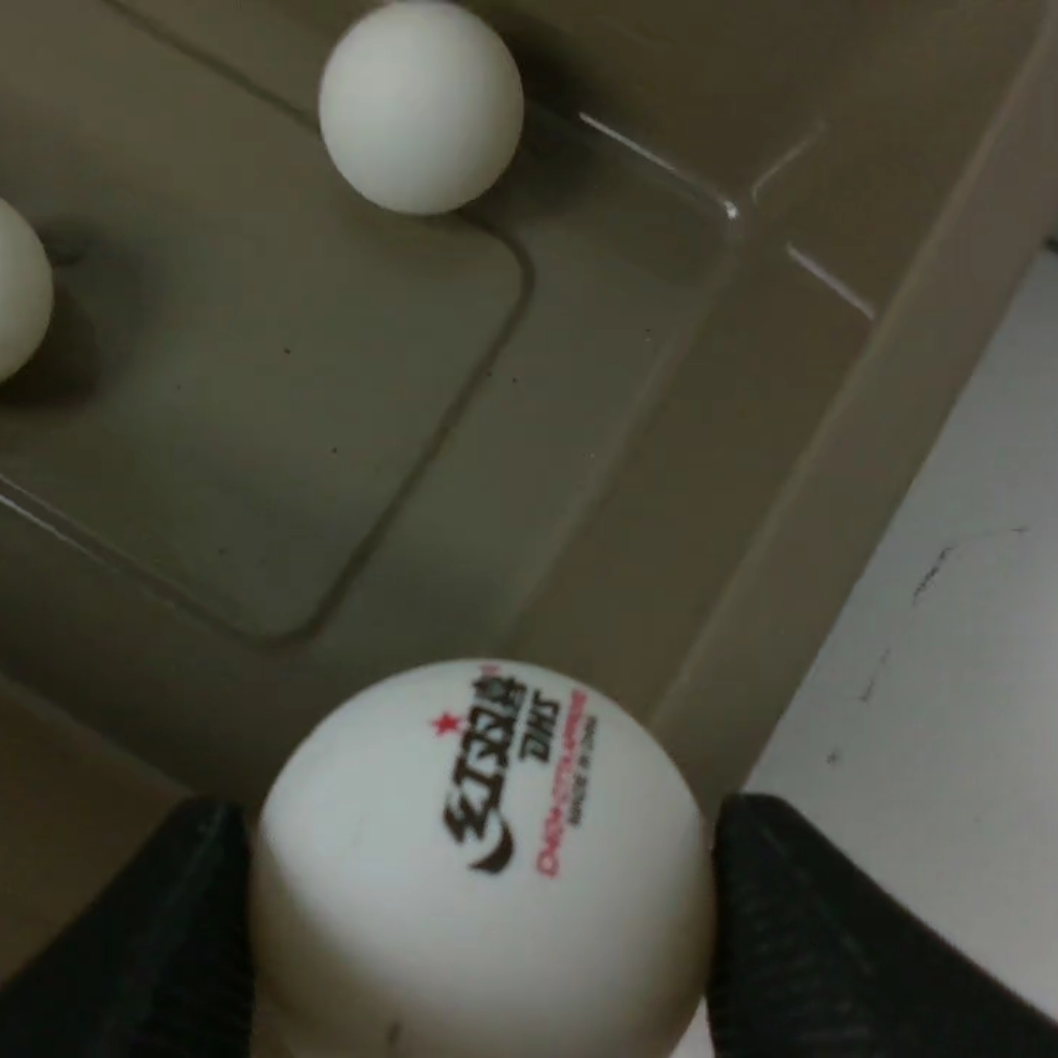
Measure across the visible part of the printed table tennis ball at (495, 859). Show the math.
True size ~ 3.7 cm
Edges: (253, 859), (707, 859)
Size in pixels = 707 - 253 = 454 px
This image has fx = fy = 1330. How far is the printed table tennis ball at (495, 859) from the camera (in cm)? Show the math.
Distance = focal length * true size / size in pixels = 1330 * 3.7 / 454 = 10.8 cm
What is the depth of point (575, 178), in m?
0.283
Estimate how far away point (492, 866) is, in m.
0.100
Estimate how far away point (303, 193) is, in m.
0.281
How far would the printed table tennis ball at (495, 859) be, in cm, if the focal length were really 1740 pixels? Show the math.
Distance = focal length * true size / size in pixels = 1740 * 3.7 / 454 = 14.2 cm
